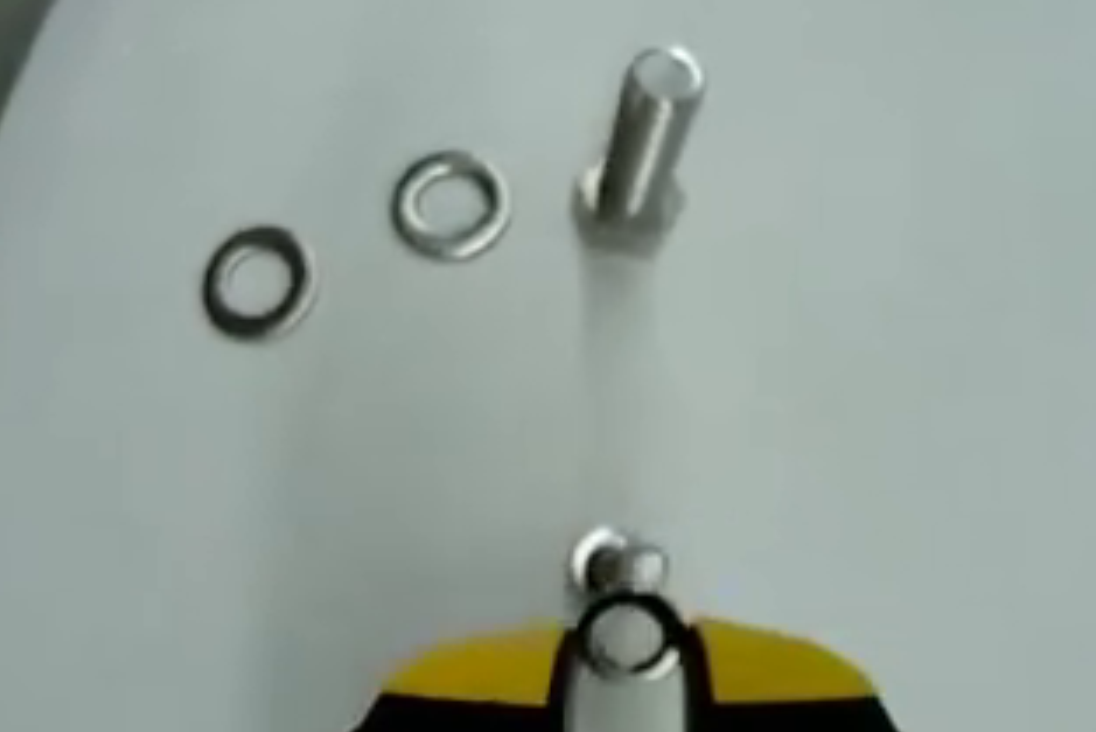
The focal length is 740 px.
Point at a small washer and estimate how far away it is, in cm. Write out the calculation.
Position in the image: (449, 166)
Endpoints: (393, 206), (509, 206)
Span in the image = 509 - 393 = 116 px
Actual span ≈ 3.5 cm
Depth = focal length * actual span / span in the image = 740 * 3.5 / 116 = 22.3 cm
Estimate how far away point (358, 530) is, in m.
0.181
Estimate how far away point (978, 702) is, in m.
0.179
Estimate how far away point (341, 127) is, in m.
0.224
